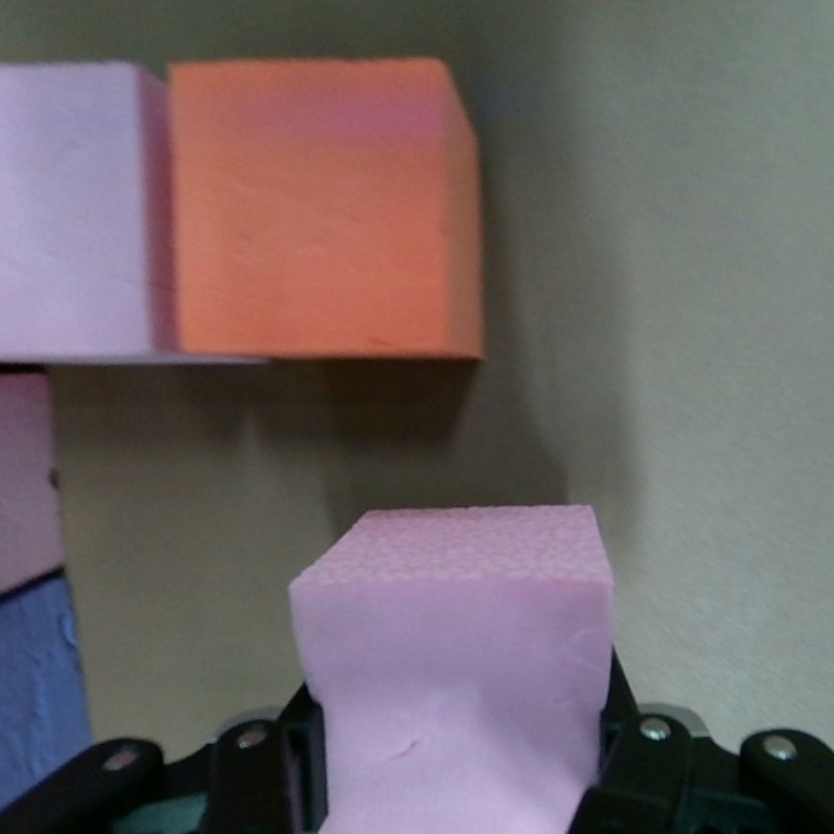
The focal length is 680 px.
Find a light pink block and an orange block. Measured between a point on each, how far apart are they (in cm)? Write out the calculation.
Light pink block: at (63, 143), depth ≈ 14.1 cm
Orange block: at (329, 226), depth ≈ 13.9 cm
Offset in the image plane ≈ 6.0 cm
Depth offset = 14.1 - 13.9 = 0.2 cm
Straight-line distance = √(offset in the image plane² + depth offset²) = √(6.0² + 0.2²) = 6.0 cm
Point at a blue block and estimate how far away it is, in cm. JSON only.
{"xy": [19, 685], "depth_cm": 19.5}
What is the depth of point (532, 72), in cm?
19.1
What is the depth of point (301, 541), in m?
0.207
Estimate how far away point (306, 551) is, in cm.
20.7
